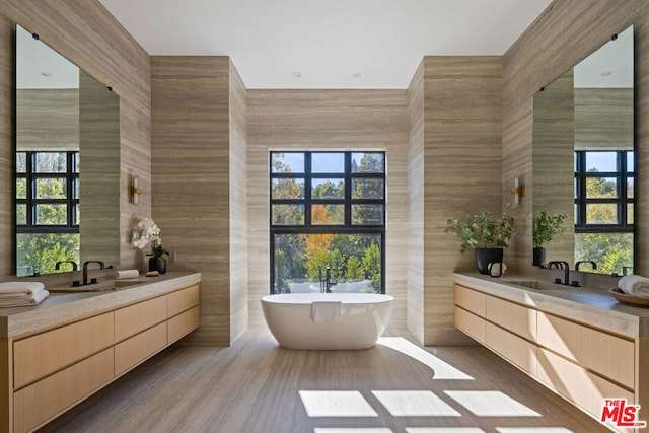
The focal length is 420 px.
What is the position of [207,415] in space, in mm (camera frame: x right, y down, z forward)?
(-758, 1286, 2746)

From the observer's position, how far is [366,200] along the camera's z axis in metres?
5.65

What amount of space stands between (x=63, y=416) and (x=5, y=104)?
1.97 metres

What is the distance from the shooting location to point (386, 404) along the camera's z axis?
293 cm

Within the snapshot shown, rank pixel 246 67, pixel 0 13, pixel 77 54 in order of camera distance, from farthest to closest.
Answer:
pixel 246 67, pixel 77 54, pixel 0 13

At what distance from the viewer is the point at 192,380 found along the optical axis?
3418 mm

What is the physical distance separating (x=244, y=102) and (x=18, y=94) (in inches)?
120

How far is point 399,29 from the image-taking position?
13.0 ft

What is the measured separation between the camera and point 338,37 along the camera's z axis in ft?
13.4

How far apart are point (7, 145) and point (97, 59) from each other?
1.33 metres

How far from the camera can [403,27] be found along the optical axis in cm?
393

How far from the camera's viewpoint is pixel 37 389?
2006 millimetres

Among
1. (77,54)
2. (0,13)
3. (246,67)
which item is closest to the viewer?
(0,13)

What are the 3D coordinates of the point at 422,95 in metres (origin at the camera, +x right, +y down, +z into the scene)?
(1.07, -1.32, 4.62)

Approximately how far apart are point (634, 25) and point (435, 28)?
1689mm

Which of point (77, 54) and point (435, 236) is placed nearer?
point (77, 54)

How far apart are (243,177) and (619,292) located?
408 cm

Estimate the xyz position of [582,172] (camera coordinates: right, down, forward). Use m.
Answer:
(1.85, -0.31, 3.04)

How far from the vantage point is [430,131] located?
180 inches

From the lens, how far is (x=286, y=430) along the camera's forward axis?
8.29ft

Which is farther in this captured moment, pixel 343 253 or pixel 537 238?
pixel 343 253

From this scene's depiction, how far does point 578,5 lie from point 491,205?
199cm

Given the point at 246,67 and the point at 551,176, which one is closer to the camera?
the point at 551,176
